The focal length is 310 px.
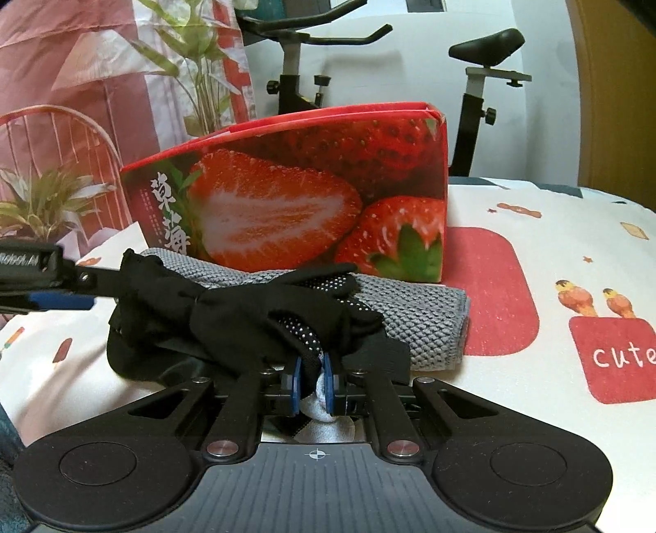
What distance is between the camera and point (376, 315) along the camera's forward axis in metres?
0.152

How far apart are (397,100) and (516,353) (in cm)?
110.8

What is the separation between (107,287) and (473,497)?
20.7 cm

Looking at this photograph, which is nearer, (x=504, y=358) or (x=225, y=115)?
(x=504, y=358)

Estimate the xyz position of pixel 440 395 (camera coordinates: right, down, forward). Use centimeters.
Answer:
(3.9, 3.4, 8.5)

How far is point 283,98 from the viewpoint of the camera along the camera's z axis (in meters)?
0.862

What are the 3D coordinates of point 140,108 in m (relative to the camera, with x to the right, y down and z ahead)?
(-0.359, -0.364, 0.475)

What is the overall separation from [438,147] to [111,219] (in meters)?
0.563

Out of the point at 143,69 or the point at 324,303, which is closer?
the point at 324,303

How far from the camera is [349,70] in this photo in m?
0.958

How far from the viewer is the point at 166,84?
516 millimetres

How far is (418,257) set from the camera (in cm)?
21.2

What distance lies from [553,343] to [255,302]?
18.3 cm

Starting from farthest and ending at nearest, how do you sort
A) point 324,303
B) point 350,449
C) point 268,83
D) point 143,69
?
point 268,83, point 143,69, point 324,303, point 350,449

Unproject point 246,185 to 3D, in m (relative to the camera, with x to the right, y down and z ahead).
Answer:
(-0.052, -0.076, 0.221)

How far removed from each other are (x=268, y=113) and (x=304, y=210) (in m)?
0.913

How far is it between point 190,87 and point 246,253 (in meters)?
0.599

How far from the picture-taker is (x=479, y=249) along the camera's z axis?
24.8 centimetres

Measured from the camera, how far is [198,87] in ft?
1.962

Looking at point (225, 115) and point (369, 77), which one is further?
point (369, 77)

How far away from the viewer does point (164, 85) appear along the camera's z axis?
51.2 cm

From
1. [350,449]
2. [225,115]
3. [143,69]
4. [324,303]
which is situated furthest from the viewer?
[225,115]

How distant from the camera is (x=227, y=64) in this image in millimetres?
659
